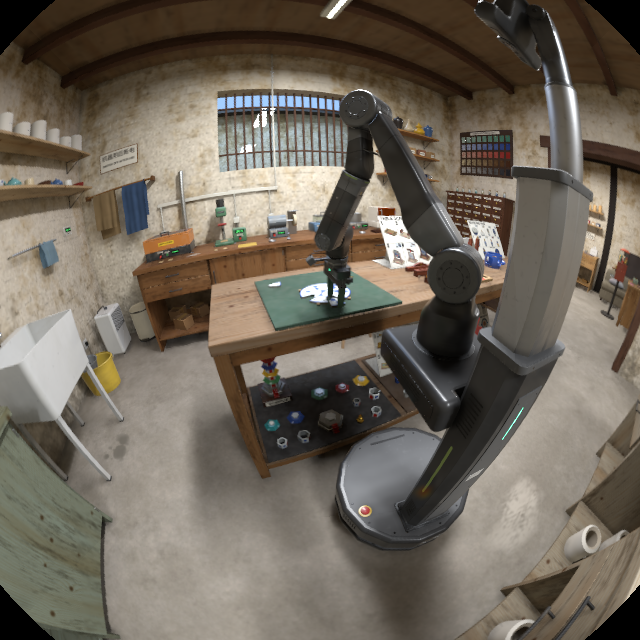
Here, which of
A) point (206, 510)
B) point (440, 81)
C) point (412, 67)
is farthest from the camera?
point (440, 81)

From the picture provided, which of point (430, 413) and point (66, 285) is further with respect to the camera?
point (66, 285)

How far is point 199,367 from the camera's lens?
6.113 feet

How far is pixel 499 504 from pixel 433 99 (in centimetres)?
446.4

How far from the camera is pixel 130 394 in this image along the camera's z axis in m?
1.524

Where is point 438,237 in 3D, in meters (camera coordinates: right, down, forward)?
(0.238, -0.166, 0.446)

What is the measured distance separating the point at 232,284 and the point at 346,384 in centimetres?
86.7

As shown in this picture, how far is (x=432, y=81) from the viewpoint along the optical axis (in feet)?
6.096

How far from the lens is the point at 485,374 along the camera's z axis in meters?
0.339

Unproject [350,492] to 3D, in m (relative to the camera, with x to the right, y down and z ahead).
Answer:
(0.114, 0.645, 0.778)

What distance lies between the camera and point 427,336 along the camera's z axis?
52.7 cm

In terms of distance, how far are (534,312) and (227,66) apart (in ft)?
10.371

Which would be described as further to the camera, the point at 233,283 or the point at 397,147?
the point at 233,283

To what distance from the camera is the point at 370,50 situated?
1.471m

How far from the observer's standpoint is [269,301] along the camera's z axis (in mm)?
896

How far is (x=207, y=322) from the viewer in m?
2.254

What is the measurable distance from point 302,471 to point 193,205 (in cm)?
248.3

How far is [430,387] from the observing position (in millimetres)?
440

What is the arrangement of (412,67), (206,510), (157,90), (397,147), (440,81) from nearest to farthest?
(397,147)
(206,510)
(157,90)
(412,67)
(440,81)

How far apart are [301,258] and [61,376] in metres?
1.997

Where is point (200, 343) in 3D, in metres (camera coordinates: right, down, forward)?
(-1.133, 0.223, 2.183)

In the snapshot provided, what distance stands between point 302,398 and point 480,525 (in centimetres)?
118.5

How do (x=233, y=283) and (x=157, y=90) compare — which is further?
(x=157, y=90)
